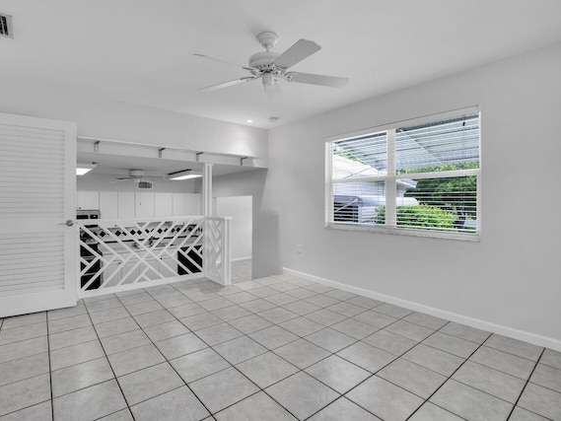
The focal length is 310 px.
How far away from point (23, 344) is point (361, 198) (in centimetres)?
385

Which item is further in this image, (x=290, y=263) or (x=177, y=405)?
(x=290, y=263)

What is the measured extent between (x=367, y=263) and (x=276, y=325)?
5.14 ft

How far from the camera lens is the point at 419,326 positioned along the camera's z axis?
3096 millimetres

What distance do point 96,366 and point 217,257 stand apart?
2.52 metres

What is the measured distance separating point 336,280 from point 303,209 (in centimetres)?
119

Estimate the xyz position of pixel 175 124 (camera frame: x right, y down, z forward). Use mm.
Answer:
(-1488, -1205, 4290)

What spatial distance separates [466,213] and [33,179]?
4.48m

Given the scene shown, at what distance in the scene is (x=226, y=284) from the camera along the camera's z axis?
14.5 feet

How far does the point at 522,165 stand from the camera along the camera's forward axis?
282cm

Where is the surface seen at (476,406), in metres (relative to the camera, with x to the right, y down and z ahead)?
(1.17, 1.18, 1.91)

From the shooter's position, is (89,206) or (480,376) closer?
(480,376)

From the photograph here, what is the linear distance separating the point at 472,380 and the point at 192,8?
3176 millimetres

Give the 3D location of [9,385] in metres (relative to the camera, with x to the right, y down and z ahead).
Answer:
(-1.78, 1.15, 1.96)

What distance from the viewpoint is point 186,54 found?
2.69 m

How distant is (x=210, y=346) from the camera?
2.56 meters

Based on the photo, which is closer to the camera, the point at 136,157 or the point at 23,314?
the point at 23,314

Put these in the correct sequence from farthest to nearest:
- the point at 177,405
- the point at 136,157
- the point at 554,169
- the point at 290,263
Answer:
1. the point at 290,263
2. the point at 136,157
3. the point at 554,169
4. the point at 177,405

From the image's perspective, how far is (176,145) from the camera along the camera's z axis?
4.32 metres

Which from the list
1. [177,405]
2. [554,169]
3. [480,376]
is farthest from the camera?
[554,169]

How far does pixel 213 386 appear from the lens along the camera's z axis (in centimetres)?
201

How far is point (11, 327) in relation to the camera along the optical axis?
285cm

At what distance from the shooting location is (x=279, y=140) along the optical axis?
5239 mm
